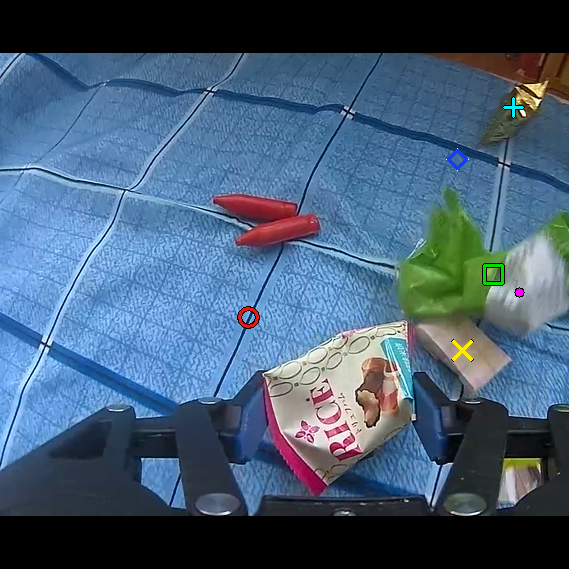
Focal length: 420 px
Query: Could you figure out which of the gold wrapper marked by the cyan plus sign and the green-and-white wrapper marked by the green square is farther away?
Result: The gold wrapper
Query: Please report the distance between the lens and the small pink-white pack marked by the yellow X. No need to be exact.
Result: 174 mm
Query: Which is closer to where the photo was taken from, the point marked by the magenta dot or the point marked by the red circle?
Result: The point marked by the magenta dot
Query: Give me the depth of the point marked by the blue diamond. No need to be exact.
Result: 243 mm
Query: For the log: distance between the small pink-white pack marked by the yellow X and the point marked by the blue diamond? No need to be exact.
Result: 133 mm
